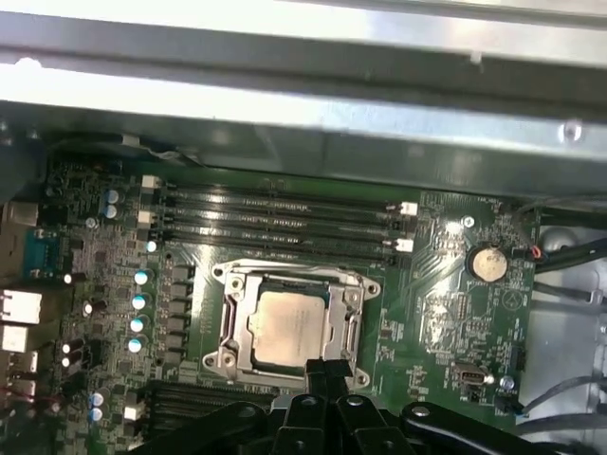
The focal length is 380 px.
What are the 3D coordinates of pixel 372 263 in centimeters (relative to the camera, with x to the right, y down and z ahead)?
(4.3, 1.8, 22.9)

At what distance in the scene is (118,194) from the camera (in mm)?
231

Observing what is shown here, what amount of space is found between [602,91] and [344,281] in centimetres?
16.7

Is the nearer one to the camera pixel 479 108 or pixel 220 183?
pixel 479 108

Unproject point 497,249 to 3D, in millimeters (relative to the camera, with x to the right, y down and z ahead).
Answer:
(116, 10, 223)

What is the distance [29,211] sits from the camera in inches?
8.27

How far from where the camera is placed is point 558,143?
0.257 ft

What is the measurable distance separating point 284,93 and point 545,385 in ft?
0.870

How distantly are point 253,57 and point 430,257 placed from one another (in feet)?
0.599

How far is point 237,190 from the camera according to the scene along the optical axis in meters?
0.231

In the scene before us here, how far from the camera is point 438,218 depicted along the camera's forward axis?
0.229m

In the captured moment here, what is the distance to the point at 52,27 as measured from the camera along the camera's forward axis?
80 mm

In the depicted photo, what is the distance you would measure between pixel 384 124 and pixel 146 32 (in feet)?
0.178

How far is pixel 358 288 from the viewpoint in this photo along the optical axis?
8.89 inches

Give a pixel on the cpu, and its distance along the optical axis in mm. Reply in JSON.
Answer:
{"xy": [289, 327], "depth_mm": 225}

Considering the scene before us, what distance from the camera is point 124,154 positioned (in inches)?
8.85

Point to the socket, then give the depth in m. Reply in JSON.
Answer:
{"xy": [232, 332], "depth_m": 0.229}

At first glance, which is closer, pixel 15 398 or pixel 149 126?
pixel 149 126

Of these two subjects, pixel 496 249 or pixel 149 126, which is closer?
pixel 149 126
